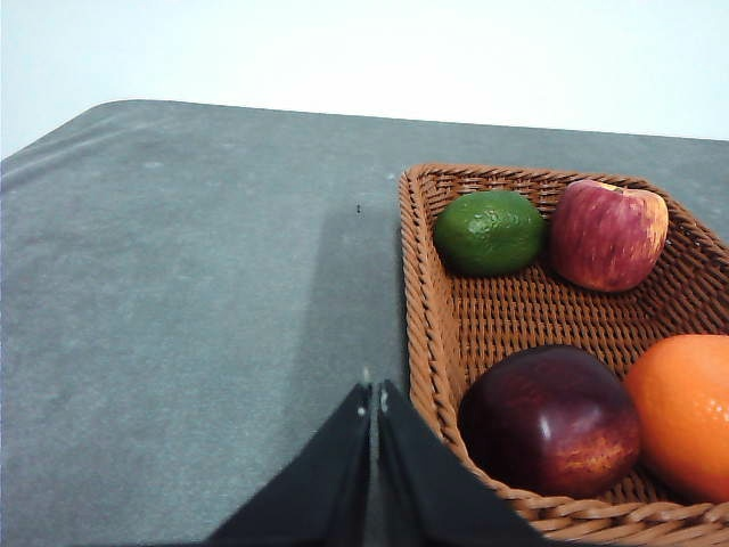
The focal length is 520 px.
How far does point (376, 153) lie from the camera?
0.595 metres

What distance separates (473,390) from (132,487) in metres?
0.152

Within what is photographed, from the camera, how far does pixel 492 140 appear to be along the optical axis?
660mm

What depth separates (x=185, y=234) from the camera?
0.409 meters

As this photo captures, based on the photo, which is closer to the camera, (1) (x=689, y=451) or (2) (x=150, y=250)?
(1) (x=689, y=451)

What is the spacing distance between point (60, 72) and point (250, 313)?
0.575 m

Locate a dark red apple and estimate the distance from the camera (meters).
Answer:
[553, 421], 0.189 meters

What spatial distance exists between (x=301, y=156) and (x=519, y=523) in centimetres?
53.5

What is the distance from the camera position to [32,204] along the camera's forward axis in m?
0.432

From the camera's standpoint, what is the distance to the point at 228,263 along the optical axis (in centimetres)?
37.8

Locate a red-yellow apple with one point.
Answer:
(607, 234)

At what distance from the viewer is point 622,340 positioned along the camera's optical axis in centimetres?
31.8

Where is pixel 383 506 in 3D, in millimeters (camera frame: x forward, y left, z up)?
(225, -2, -102)

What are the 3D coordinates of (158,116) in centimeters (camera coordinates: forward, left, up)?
(65.7, 27.8, 19.7)

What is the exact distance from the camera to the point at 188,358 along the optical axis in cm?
29.3

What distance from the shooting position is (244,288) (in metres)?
0.353

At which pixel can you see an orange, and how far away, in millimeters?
(682, 414), 204 millimeters

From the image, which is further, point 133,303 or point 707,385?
point 133,303

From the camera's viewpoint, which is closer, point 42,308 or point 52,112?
point 42,308

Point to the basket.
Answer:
(450,309)

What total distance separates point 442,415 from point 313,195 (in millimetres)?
331
